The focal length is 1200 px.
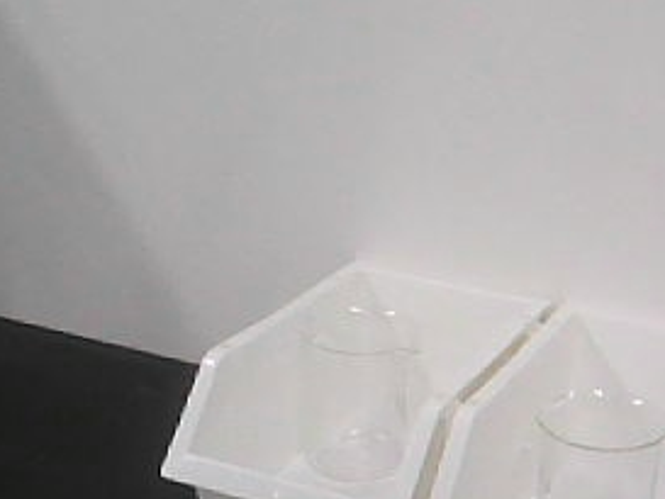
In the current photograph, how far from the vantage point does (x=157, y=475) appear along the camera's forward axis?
80.1 cm

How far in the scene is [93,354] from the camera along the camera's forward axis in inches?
38.61

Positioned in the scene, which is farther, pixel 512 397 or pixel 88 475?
pixel 88 475

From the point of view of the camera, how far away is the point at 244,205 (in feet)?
2.963

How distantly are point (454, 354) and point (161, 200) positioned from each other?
262 millimetres

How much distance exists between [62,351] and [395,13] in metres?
0.393

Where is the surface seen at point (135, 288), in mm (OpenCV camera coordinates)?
(-153, 32, 976)

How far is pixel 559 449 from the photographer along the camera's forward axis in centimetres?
63.8

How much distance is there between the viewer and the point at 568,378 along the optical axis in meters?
0.759

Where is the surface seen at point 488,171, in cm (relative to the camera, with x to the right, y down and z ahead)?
(10.4, -5.2, 79.9)

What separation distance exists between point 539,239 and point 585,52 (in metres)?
0.129

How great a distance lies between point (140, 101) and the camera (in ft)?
3.022

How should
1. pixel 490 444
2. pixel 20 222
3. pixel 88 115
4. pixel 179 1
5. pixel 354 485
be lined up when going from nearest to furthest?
pixel 490 444
pixel 354 485
pixel 179 1
pixel 88 115
pixel 20 222

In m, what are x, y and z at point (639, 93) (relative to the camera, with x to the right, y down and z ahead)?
(0.189, -0.097, 0.734)

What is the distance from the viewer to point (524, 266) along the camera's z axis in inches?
31.73

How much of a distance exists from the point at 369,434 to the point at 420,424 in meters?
0.169

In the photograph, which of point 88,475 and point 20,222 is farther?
point 20,222

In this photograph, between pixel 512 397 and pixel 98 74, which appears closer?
pixel 512 397

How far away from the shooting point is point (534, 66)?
0.762 m

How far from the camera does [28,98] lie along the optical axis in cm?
97.1

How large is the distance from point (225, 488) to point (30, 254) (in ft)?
1.331

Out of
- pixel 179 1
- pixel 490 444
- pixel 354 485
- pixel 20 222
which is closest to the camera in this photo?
pixel 490 444

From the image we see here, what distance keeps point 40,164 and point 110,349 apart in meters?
0.154
